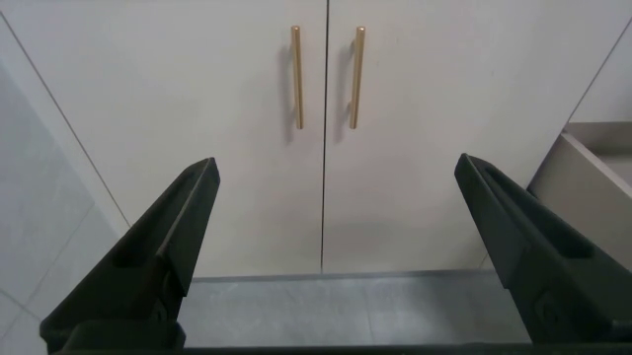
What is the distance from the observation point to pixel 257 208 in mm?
643

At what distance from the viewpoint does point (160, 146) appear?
501 millimetres

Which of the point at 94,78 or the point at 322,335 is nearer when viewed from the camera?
the point at 94,78

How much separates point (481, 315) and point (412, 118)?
0.584 m

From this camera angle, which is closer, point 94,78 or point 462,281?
point 94,78

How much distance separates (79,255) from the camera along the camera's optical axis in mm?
487

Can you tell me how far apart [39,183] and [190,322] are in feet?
1.660

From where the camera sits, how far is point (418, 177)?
594 mm

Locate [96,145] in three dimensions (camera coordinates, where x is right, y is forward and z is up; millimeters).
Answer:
(-329, 483, 55)

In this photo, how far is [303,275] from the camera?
84.8 centimetres

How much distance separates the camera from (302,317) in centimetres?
80.4

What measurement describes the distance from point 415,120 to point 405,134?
0.094ft

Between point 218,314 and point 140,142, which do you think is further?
point 218,314

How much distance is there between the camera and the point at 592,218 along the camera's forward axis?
0.526 m

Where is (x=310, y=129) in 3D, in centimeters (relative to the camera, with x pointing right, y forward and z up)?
(-0.7, 50.3, 8.2)

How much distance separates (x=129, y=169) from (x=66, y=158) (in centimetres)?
8.6

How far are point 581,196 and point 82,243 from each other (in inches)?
31.92

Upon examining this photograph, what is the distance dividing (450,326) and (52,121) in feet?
2.893

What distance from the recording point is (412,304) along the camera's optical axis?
820mm

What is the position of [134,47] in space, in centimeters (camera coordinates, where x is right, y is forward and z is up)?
(-21.4, 38.2, 16.0)

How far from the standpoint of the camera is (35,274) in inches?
16.37
